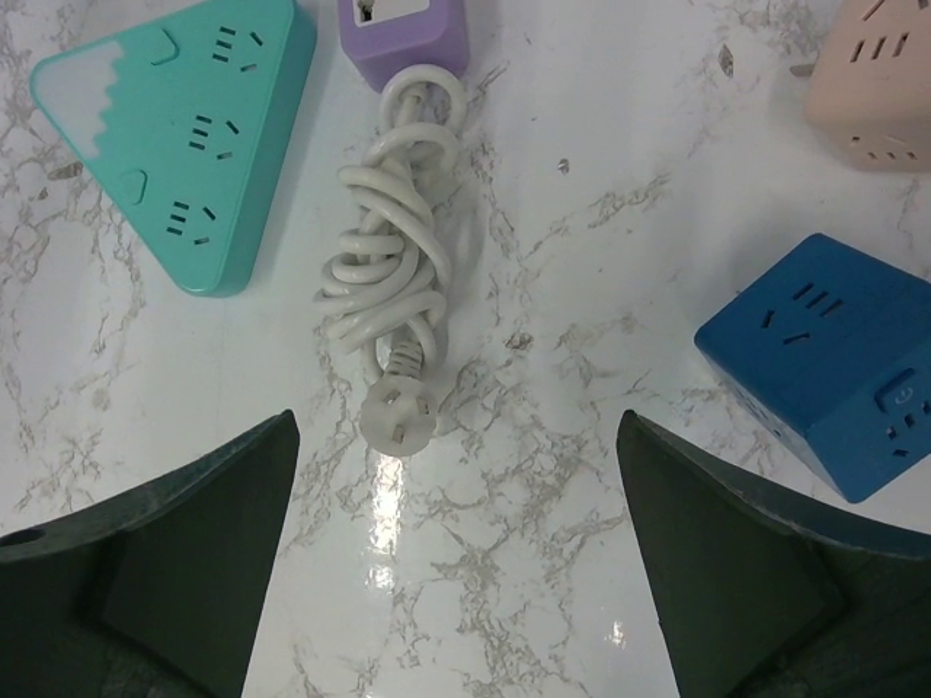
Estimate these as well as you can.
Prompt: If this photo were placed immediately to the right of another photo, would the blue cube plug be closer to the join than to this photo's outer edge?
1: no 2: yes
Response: 1

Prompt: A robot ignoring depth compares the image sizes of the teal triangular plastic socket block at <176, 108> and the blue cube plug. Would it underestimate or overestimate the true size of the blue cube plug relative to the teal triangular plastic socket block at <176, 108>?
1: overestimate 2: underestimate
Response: 1

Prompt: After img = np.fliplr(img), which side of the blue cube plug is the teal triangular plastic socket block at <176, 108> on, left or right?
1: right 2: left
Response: 1

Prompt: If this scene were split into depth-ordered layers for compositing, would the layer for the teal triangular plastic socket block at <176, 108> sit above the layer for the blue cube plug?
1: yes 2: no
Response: 2

